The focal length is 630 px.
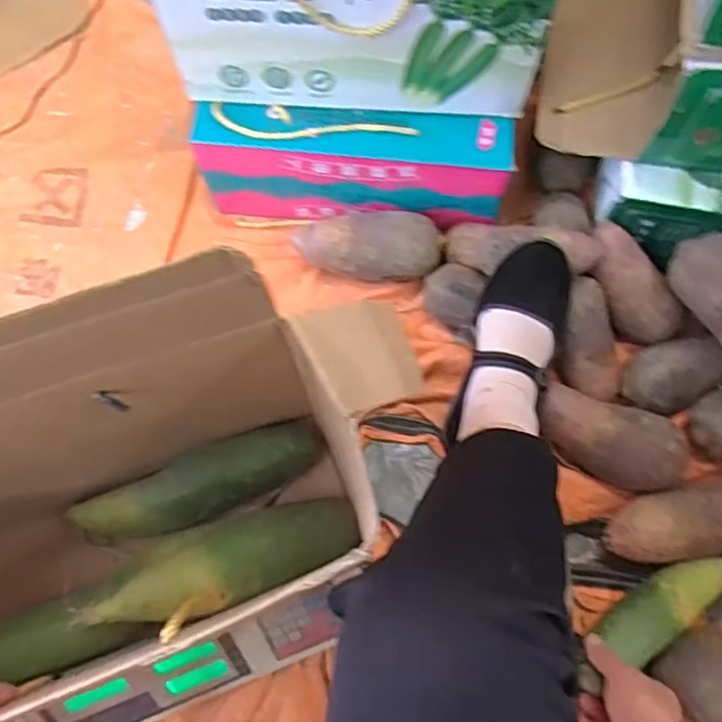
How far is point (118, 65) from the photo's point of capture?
86.4cm

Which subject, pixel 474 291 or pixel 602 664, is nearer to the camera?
pixel 602 664

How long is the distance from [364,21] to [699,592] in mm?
611

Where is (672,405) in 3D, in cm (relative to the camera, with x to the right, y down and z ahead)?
(32.3, 4.6, 65.5)

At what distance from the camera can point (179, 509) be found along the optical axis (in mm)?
533

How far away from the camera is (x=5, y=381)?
0.302 meters

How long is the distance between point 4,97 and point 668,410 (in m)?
0.926

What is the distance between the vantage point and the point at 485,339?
2.064 feet

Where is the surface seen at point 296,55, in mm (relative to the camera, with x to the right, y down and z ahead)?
(-61, -292, 603)

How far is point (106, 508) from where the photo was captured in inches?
20.68

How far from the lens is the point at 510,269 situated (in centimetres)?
62.3

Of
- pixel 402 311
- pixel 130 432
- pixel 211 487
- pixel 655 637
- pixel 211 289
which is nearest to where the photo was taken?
pixel 211 289

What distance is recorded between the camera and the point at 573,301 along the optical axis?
0.662 meters

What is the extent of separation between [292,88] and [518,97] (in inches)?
8.94

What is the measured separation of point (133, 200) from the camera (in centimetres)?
79.2

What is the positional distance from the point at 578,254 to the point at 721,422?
22.2cm

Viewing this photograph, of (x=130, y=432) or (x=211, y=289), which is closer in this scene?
(x=211, y=289)

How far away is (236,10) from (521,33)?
256mm

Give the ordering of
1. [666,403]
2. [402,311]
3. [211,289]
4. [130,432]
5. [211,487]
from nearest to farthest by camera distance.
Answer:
1. [211,289]
2. [130,432]
3. [211,487]
4. [666,403]
5. [402,311]

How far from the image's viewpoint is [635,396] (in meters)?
0.670

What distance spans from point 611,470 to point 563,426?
6.1cm

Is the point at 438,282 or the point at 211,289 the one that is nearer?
the point at 211,289

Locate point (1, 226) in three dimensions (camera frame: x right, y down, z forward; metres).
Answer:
(-0.446, -0.167, 0.783)
